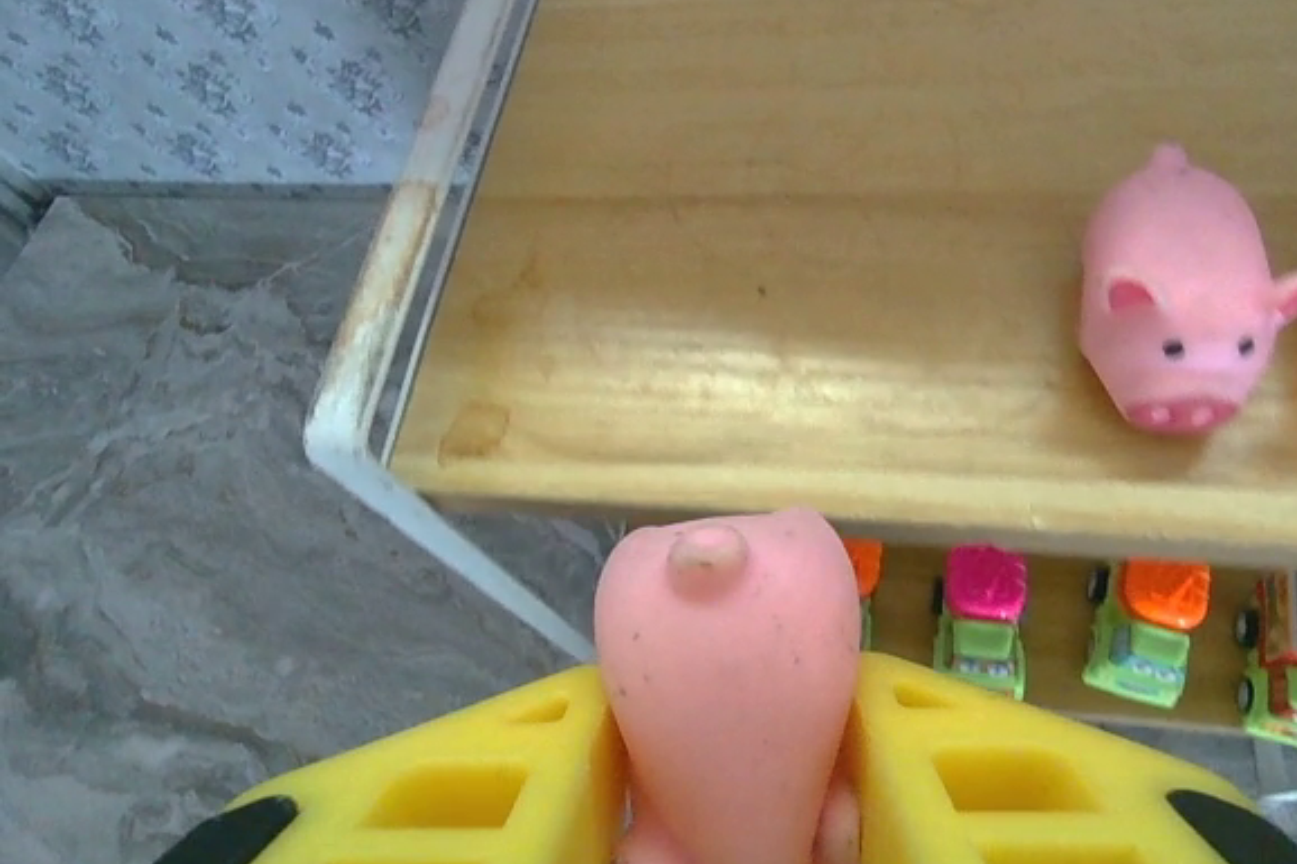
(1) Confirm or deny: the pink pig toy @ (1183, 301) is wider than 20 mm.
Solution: yes
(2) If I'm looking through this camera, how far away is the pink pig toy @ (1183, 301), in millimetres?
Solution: Approximately 140 mm.
